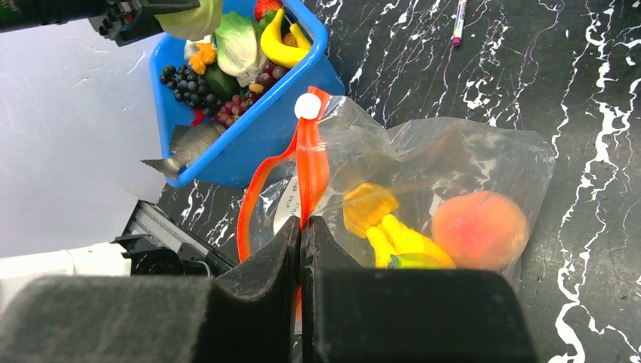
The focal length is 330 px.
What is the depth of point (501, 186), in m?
0.335
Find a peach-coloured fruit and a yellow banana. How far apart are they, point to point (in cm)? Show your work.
Peach-coloured fruit: pixel (479, 222), depth ≈ 31.8 cm
Yellow banana: pixel (286, 56), depth ≈ 50.4 cm
Gap in the image plane ≈ 31.4 cm
Depth gap = 50.4 − 31.8 = 18.6 cm
Total distance = √(gap in the image plane² + depth gap²) = √(31.4² + 18.6²) = 36.5 cm
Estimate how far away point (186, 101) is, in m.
0.604
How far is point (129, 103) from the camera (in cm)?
67.0
